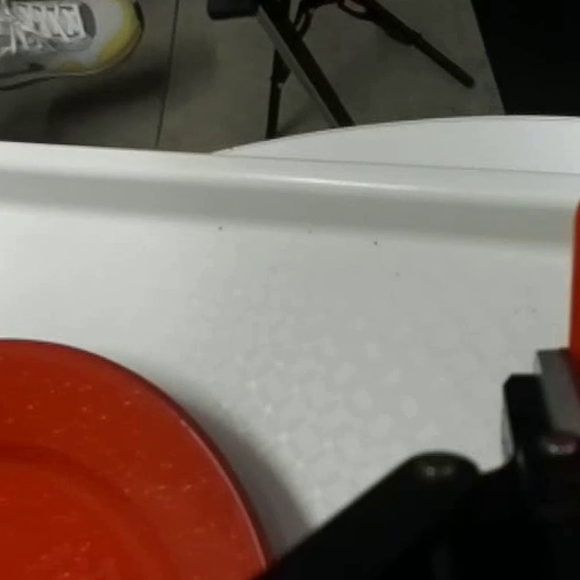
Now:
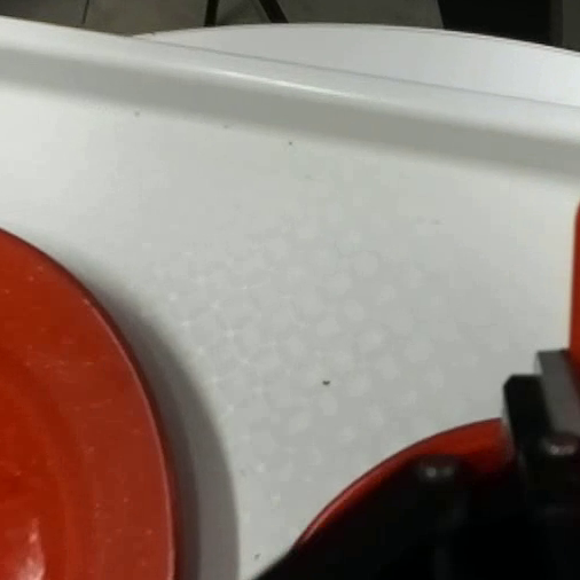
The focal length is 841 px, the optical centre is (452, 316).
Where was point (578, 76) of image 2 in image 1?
out of view
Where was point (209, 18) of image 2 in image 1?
[270, 131]
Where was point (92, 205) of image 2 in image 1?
[182, 323]
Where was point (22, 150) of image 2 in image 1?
[112, 274]
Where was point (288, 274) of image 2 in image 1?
[384, 377]
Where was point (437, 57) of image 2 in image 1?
[518, 143]
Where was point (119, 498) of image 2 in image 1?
out of view
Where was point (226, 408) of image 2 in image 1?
hidden
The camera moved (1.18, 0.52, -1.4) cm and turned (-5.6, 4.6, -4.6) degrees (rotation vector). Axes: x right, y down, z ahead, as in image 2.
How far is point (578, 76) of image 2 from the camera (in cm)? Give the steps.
Same point in image 1: out of view, so can't triangulate
Depth ≈ 31.0 cm
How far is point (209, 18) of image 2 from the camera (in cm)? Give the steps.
Same point in image 1: (270, 131)
Lens distortion: small
Corrected for the turn = (270, 131) rotated by (5.6, -4.6, 4.6) degrees = (211, 20)
Shift in x = 211 - 209 = 2 px, too small to triangulate
Depth ≈ 125.7 cm
